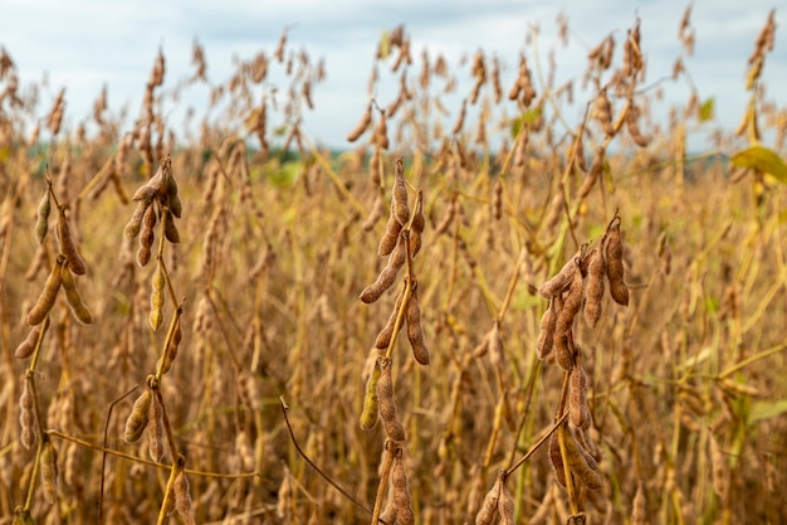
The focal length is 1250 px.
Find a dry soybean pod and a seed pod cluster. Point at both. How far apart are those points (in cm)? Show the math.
Dry soybean pod: pixel (567, 322), depth ≈ 58.0 cm
Seed pod cluster: pixel (581, 293), depth ≈ 57.8 cm
Difference in the image plane ≈ 1.5 cm
Depth difference = 58.0 - 57.8 = 0.2 cm
Distance = √(difference in the image plane² + depth difference²) = √(1.5² + 0.2²) = 1.5 cm
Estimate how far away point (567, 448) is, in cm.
59.9
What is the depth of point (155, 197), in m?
0.641
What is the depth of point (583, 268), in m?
0.592
